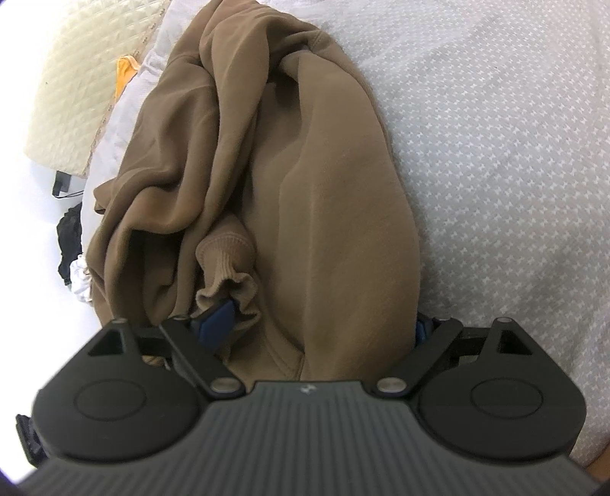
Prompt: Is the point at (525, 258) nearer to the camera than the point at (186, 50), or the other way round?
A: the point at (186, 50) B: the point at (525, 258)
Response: B: the point at (525, 258)

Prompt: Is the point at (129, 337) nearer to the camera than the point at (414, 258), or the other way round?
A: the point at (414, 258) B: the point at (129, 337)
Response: B: the point at (129, 337)

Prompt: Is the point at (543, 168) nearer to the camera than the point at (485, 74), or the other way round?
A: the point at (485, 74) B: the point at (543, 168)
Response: B: the point at (543, 168)

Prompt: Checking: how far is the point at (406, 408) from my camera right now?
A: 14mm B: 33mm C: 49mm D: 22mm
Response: C: 49mm

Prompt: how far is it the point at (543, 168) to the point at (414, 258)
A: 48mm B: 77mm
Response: B: 77mm

